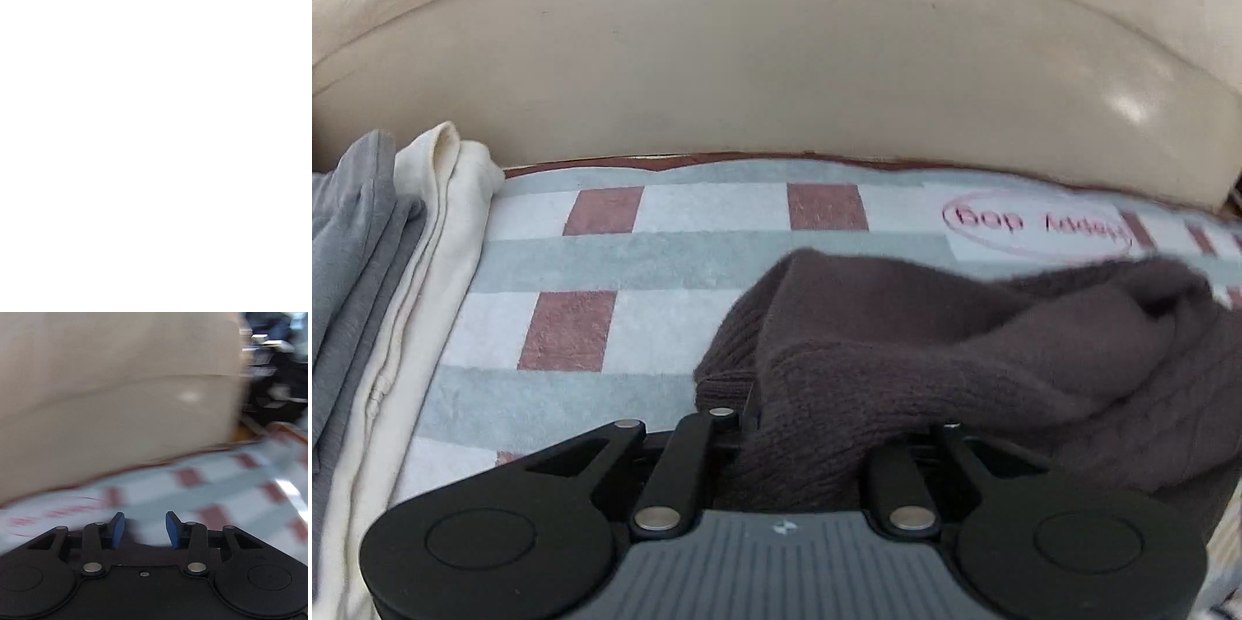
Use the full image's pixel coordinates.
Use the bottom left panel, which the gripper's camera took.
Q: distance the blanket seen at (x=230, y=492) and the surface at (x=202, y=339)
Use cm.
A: about 39.2 cm
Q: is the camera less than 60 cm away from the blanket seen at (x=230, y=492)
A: yes
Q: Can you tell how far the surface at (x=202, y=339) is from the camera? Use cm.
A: about 30.8 cm
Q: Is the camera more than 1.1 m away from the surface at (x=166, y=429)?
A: no
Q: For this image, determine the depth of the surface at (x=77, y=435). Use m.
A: about 0.370 m
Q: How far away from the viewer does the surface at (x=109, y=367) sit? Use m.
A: about 0.302 m
